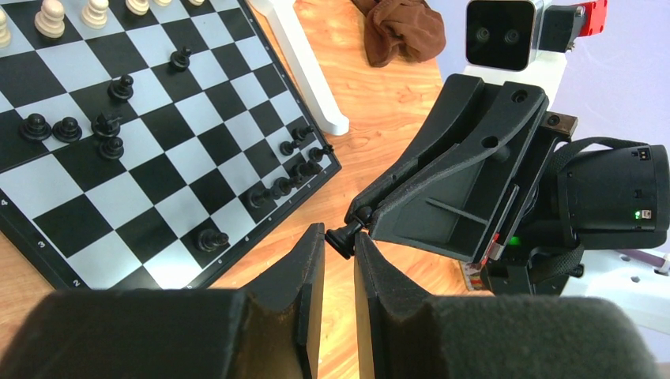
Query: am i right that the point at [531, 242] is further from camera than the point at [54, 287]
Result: yes
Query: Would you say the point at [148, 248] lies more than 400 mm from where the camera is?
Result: no
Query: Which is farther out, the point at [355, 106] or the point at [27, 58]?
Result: The more distant is the point at [355, 106].
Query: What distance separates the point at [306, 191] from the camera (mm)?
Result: I'd say 371 mm.
